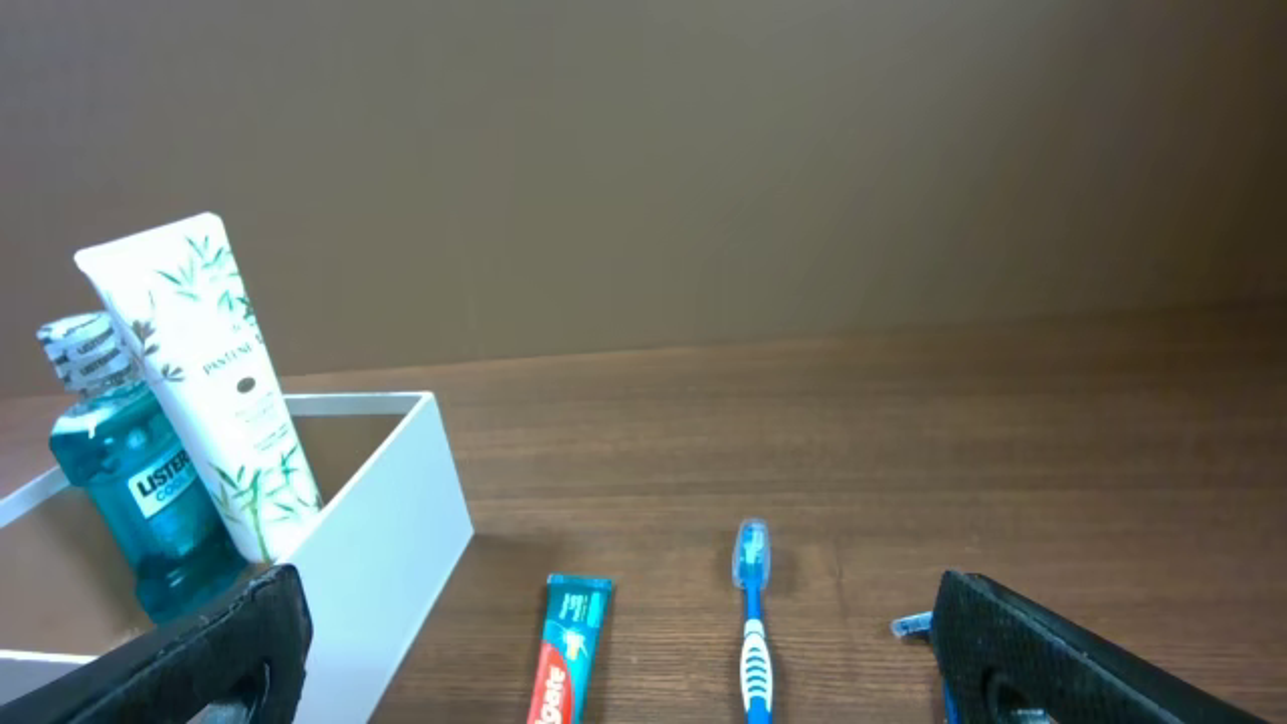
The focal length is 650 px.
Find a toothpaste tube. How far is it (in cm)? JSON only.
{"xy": [578, 594], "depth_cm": 33.6}
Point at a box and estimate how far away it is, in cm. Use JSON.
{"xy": [383, 550], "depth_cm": 30.9}
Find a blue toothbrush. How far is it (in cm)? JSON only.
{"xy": [753, 533], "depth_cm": 34.4}
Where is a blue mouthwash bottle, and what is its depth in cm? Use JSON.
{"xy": [113, 441], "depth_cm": 31.4}
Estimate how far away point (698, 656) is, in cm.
30.7
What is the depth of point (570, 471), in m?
0.46
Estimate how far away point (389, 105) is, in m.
0.55
